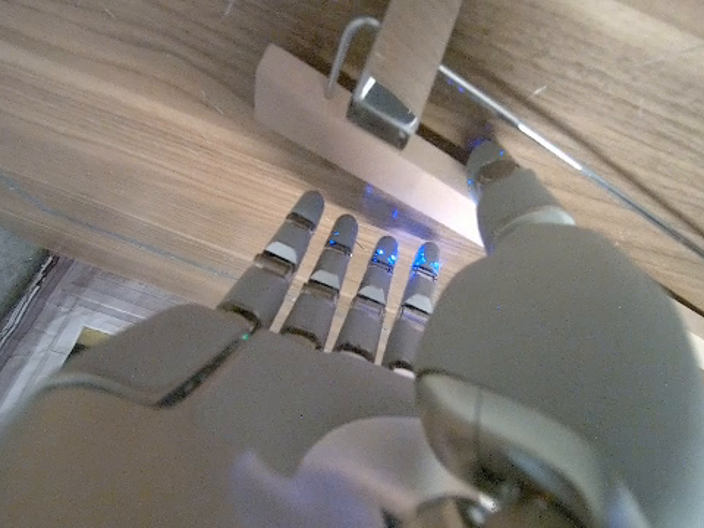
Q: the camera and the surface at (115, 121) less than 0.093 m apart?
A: no
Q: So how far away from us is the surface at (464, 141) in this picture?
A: Around 129 mm.
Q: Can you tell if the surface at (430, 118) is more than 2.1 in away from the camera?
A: yes
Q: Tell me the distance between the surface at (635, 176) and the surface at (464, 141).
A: Approximately 66 mm.
